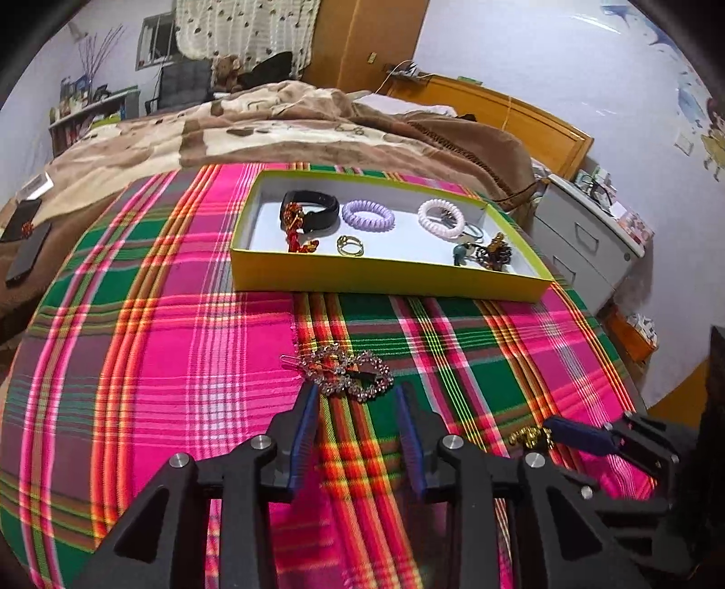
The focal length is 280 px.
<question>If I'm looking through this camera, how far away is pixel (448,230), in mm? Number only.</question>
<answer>276</answer>
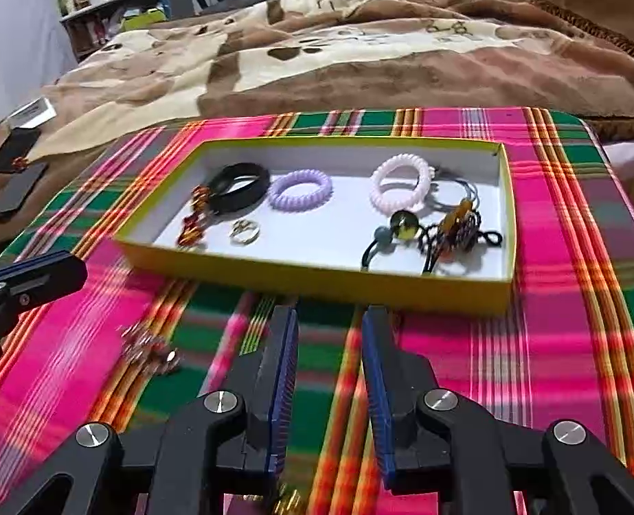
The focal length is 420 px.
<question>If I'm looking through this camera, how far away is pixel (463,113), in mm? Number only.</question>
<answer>423</answer>
